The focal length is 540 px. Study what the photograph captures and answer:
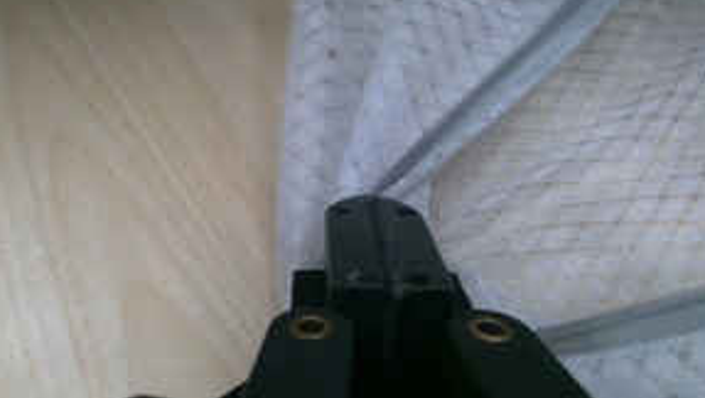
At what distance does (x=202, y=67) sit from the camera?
0.444 ft

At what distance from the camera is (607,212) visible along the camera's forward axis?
12.6 cm

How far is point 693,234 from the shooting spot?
12.6cm

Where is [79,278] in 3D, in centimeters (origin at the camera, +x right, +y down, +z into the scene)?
(-5.8, 1.7, 10.8)

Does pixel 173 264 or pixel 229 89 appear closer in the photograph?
pixel 173 264

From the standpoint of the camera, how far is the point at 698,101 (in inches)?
5.64

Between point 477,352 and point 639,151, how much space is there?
93 mm

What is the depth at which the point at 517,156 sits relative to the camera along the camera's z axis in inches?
4.90

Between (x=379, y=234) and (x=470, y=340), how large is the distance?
0.084 ft

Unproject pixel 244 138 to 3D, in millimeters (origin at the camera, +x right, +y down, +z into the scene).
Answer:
(-26, -14, 127)

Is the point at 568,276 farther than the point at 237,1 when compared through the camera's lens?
No

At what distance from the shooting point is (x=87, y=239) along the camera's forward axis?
11.2 centimetres

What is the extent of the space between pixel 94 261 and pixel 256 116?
1.97 inches

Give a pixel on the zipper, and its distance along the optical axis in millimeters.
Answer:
(517,60), 133 millimeters

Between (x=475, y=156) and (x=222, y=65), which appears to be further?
(x=222, y=65)

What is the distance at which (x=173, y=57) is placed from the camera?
136mm

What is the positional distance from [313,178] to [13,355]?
0.226 feet

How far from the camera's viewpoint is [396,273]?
0.253ft
